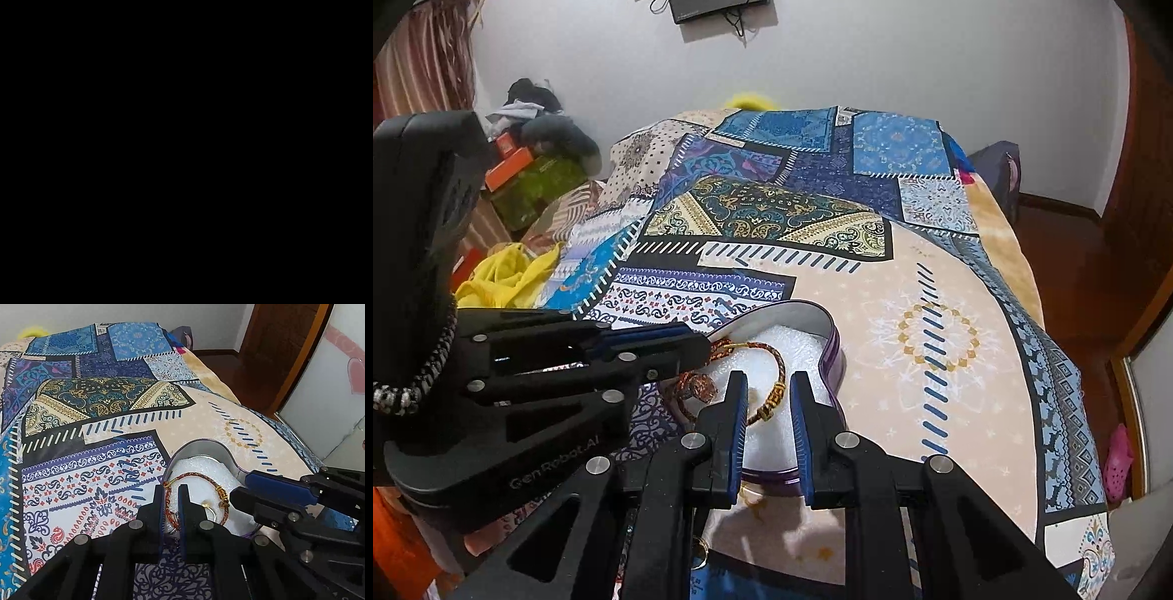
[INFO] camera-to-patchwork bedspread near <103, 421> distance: 19.4 cm.
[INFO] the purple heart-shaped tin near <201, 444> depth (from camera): 17.1 cm.
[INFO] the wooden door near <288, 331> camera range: 116.8 cm.
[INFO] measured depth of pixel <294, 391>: 96.1 cm.
